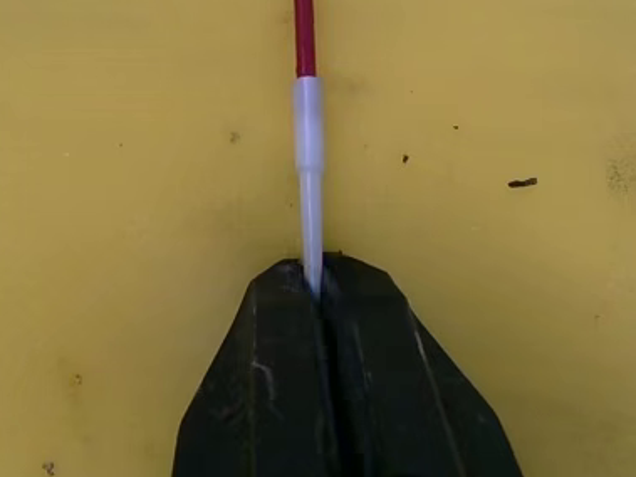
1. How far from the camera would you say point column 74, row 405 is? Use cm.
9.2 cm
2. Let me know the depth of point column 603, row 84. Use cm.
11.1 cm
3. What is the direct line distance between point column 74, row 405 and point column 413, row 103? Use cm.
6.9 cm
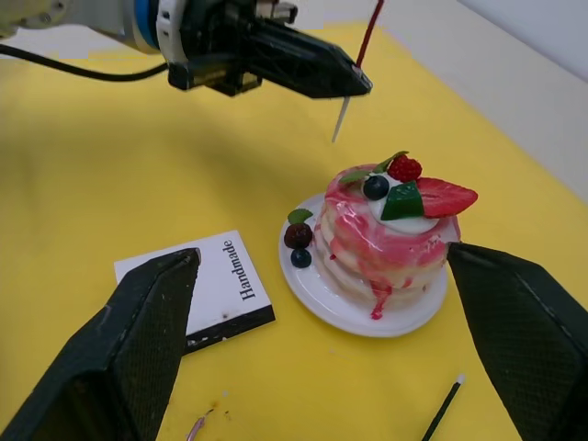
4. How far from the camera would you say point column 41, row 240 is? Use cm.
24.4 cm
5. Let me know the depth of point column 221, row 407. Use cm.
19.2 cm
6. What is the direct line distance between point column 221, row 407 and point column 41, row 240? Use cm.
16.8 cm
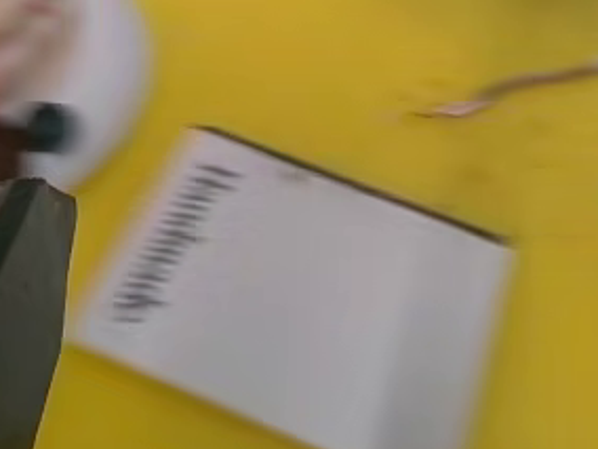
7. How far from the camera would you say point column 521, row 60 is? Use cm.
26.4 cm
8. Let me know the depth of point column 36, row 163. Use cm.
19.9 cm
9. What is the direct line distance between point column 36, row 422 and point column 127, row 332? Use cm.
10.8 cm
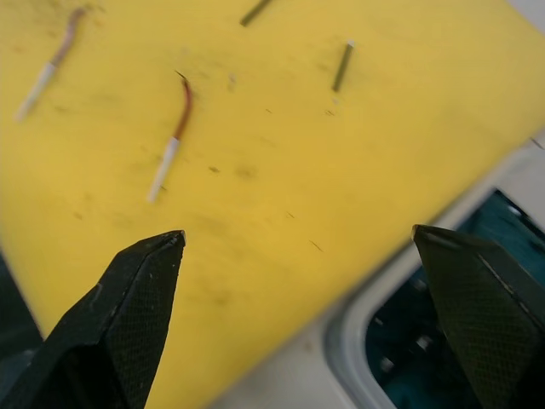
10. How far from the camera would you say point column 318, row 343 is? Use cm.
18.2 cm
11. Let me know the depth of point column 378, row 308. Use cm.
16.8 cm
12. What is the direct line distance between point column 236, row 96 and point column 476, row 202? Use cm.
16.4 cm
